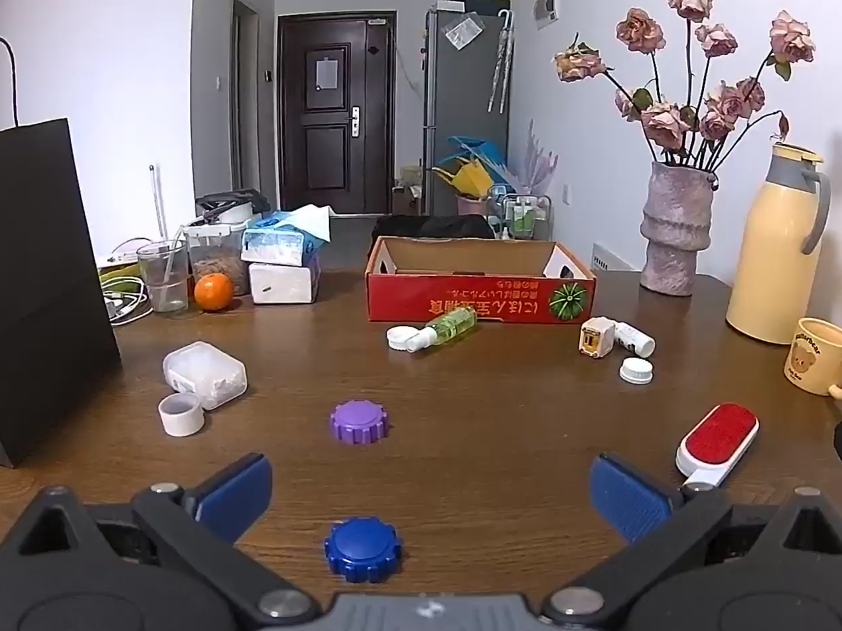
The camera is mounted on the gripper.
1. Imagine sliding the yellow mug at (825, 364) to where the white plastic case at (205, 374) is: how far left/right, up/down and forward/back does it go, by the camera's axes?
771 millimeters to the left; 3 millimeters down; 19 millimeters back
2. To place the purple ridged cap at (360, 421) at the blue ridged cap at (363, 548), would a person move it down or up in the picture?
down
3. Could you check if the yellow mug at (825, 364) is to the left or right of the green bottle at (447, 327) in this image?
right
4. In the photo, is the green bottle at (447, 327) right or left of the tape roll at (182, 414)?
right
